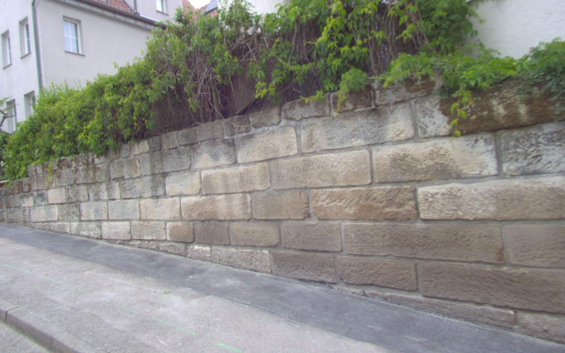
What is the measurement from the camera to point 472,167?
309cm

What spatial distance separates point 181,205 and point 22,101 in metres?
12.9

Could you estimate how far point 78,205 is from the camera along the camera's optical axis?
22.1 feet

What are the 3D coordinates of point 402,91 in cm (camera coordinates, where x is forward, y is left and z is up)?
(334, -99, 70)

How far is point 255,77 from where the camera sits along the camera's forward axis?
483 cm

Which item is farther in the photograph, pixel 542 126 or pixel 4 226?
pixel 4 226

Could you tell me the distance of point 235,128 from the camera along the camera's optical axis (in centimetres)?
454

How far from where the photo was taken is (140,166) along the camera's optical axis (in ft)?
18.7

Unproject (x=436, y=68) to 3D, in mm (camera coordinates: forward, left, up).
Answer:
(3167, -1202, 832)

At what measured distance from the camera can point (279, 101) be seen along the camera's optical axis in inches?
166

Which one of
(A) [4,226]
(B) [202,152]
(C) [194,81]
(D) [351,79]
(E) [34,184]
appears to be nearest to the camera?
(D) [351,79]

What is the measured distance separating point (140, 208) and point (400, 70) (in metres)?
4.10

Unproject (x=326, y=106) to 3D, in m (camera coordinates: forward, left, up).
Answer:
(3.79, -0.42, 0.66)

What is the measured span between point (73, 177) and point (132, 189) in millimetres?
1743

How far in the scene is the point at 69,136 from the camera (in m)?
7.15

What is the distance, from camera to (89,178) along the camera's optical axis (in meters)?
6.54

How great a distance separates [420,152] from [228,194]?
7.45 ft

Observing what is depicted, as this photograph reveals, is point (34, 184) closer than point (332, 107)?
No

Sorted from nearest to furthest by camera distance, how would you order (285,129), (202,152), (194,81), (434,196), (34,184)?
(434,196) → (285,129) → (202,152) → (194,81) → (34,184)

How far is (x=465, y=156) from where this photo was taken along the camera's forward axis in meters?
3.11

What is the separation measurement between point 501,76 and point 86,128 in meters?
5.85

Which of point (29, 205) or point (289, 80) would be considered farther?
point (29, 205)

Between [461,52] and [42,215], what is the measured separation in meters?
7.79
